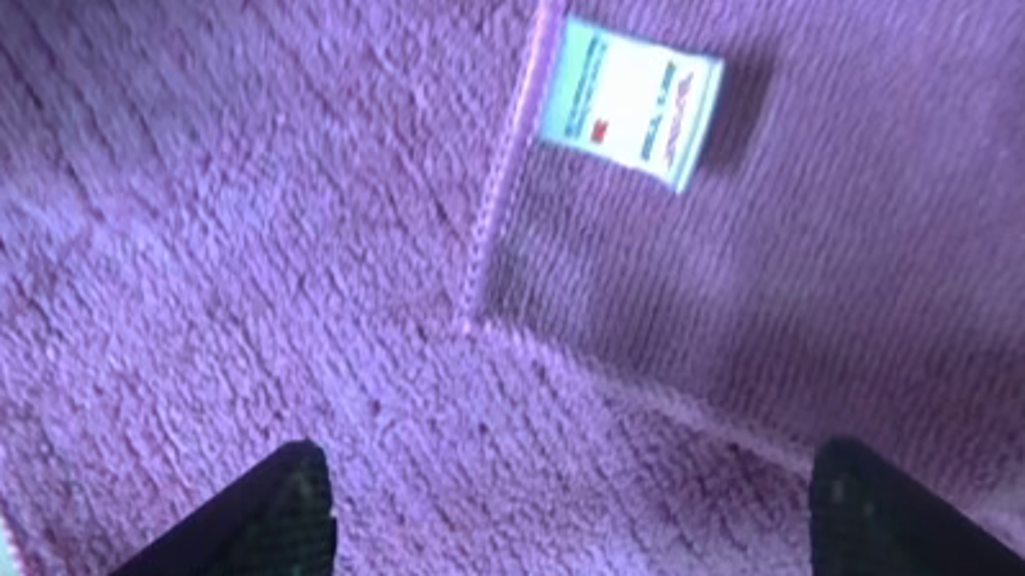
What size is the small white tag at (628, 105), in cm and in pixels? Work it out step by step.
Real span ~ 2.9 cm
Edge pixels: (552, 84), (708, 128)
Apparent span = sqrt((708 - 552)**2 + (128 - 84)**2) = 162 px
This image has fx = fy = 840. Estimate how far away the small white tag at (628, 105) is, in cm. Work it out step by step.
Distance from the camera = focal length * real span / apparent span = 840 * 2.9 / 162 = 15.0 cm
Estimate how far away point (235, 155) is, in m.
0.153
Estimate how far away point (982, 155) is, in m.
0.146
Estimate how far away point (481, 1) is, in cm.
14.9
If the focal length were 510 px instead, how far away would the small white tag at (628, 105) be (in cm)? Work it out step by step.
Distance from the camera = focal length * real span / apparent span = 510 * 2.9 / 162 = 9.1 cm
